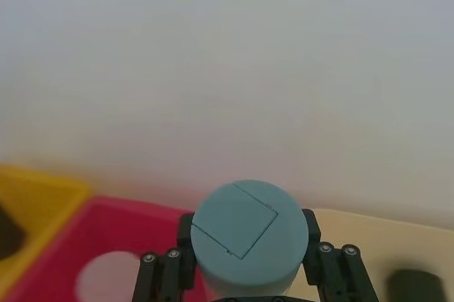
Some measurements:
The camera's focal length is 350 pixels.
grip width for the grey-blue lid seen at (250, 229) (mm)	51
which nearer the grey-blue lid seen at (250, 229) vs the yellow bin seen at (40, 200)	grey-blue lid
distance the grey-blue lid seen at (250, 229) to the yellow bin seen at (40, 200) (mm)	323
